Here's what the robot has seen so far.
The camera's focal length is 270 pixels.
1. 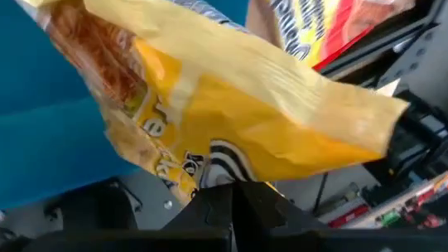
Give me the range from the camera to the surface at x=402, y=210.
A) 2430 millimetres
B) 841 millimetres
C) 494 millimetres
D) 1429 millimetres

A) 2430 millimetres

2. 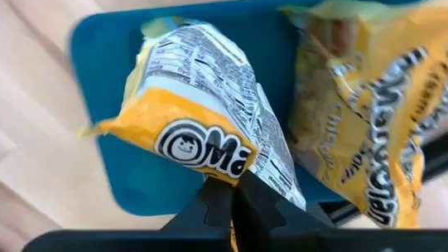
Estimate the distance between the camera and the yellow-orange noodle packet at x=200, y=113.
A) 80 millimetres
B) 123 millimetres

A) 80 millimetres

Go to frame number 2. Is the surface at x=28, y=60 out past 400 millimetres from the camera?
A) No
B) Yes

A) No

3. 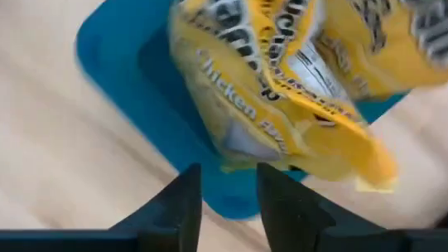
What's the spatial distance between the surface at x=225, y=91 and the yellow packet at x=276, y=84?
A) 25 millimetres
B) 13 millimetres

A) 25 millimetres

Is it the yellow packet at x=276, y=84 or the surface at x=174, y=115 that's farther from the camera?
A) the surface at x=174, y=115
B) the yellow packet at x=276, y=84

A) the surface at x=174, y=115

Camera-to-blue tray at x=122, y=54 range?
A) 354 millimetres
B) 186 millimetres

B) 186 millimetres

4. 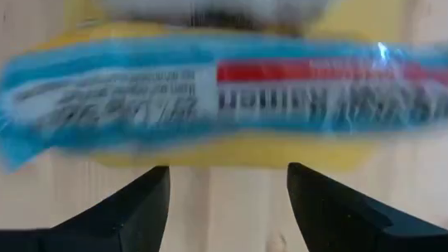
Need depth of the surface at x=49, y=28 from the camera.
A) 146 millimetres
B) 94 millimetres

A) 146 millimetres

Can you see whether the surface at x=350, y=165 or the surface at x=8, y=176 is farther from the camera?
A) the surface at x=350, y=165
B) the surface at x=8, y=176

A) the surface at x=350, y=165

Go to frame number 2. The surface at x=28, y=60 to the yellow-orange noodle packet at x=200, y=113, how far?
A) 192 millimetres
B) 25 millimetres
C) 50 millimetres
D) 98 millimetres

A) 192 millimetres

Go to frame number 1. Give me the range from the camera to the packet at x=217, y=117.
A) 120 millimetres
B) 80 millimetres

B) 80 millimetres

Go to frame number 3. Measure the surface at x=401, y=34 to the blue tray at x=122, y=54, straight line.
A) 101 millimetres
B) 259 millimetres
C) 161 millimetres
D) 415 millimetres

C) 161 millimetres

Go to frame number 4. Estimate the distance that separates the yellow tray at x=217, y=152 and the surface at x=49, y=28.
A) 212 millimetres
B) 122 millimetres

B) 122 millimetres

